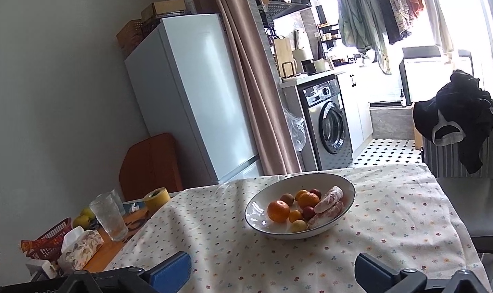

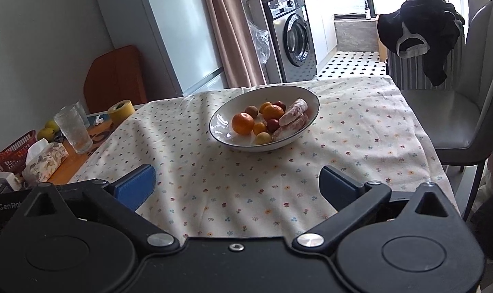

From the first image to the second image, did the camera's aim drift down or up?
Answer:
down
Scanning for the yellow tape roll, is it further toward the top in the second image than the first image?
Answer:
yes
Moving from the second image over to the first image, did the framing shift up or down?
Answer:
up
